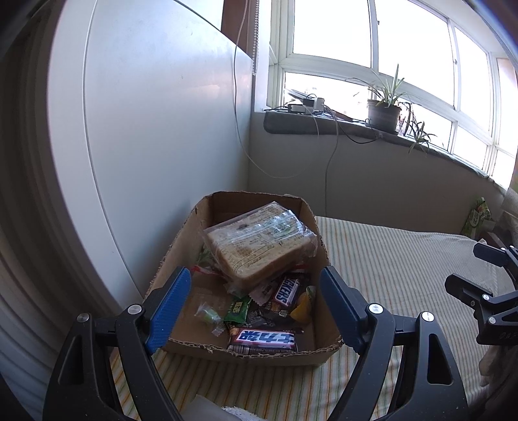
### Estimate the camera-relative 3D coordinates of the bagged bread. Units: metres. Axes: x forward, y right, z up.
[0.219, 0.005, -0.035]

